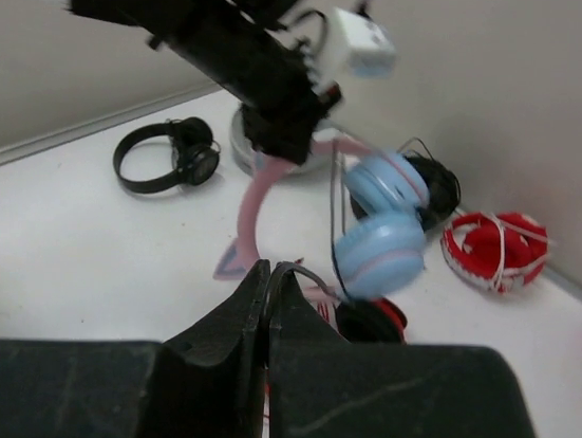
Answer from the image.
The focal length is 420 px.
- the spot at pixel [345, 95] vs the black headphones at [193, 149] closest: black headphones at [193, 149]
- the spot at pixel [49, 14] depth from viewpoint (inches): 26.0
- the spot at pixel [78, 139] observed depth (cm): 73.1
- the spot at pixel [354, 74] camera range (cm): 35.2
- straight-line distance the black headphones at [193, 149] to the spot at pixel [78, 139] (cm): 24.4
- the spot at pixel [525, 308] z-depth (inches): 23.8
